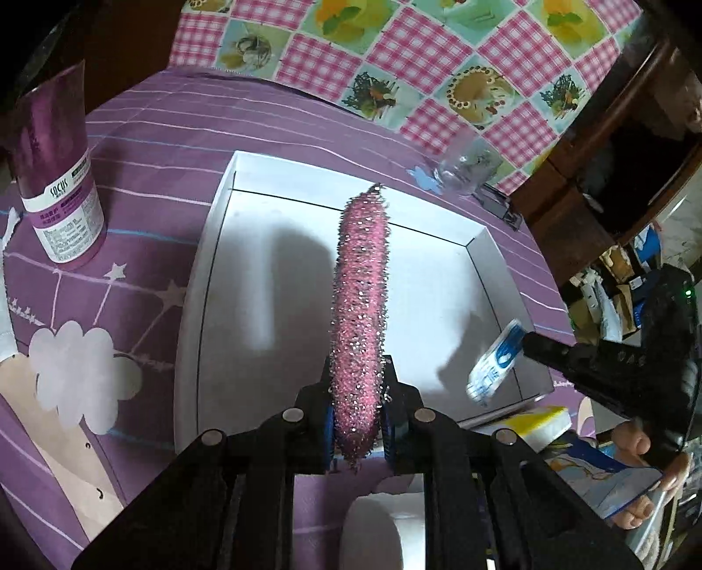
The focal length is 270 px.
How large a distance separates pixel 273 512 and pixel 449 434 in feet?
0.18

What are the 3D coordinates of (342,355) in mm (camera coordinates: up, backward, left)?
(-19, -83, 4)

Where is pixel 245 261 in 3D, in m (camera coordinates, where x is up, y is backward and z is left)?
(0.022, -0.170, 0.076)

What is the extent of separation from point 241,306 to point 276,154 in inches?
7.42

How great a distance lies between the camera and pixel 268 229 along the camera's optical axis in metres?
0.19

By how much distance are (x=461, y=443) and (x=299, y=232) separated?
18.2 centimetres

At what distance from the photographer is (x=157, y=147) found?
7.43 inches

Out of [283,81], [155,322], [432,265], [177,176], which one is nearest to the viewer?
[155,322]

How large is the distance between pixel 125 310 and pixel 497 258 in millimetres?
329

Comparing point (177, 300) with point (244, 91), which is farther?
point (244, 91)

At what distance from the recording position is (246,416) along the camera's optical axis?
12.2 centimetres

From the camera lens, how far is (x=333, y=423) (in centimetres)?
8.2

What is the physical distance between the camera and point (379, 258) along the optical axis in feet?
0.28

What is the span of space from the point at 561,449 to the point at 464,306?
0.16 m

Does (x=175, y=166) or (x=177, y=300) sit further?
(x=175, y=166)

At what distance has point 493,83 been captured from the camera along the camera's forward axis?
0.973ft

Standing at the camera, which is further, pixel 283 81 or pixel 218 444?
pixel 283 81

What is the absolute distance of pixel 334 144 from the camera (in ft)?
1.03

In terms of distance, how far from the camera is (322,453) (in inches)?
2.69

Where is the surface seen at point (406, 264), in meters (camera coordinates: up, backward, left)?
(0.027, -0.239, -0.045)

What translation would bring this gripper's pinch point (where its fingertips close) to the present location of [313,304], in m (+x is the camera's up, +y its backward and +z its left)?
(0.028, -0.045, 0.028)

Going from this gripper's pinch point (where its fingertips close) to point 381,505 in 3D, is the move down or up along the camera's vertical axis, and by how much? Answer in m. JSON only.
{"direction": "down", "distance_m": 0.057}

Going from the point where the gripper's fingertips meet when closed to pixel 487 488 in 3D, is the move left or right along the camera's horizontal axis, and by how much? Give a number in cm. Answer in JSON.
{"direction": "right", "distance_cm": 3.8}

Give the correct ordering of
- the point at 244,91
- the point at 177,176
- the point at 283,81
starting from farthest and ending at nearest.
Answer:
the point at 283,81 > the point at 244,91 > the point at 177,176

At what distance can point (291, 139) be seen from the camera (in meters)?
0.28

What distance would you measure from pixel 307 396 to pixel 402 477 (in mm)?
101

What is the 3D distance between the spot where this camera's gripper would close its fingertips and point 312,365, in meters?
0.04
